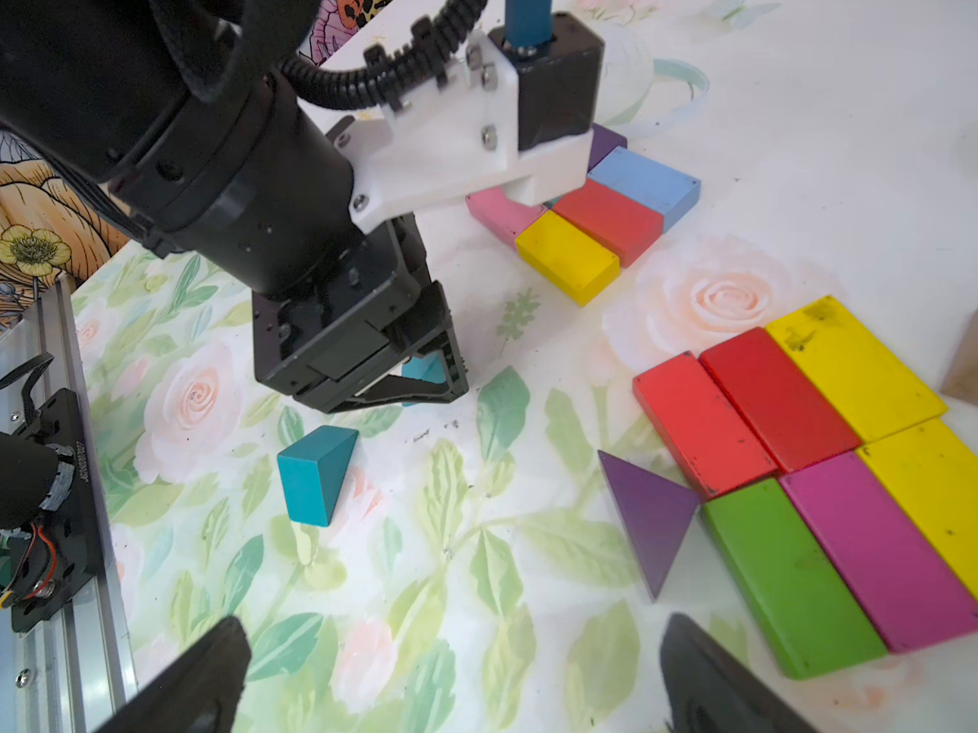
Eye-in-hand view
To grab the purple triangle near (x=658, y=505), do I steer left or right?
Right
gripper has to go right for the magenta slab near (x=919, y=606)?
Yep
Quick check: fingertips to the purple triangle near (x=658, y=505), along the approach axis, how far (centimetres)?
~7.0 cm
tcp to the magenta slab near (x=919, y=606) along the approach axis, how far
I need it in centimetres.
~3.6 cm
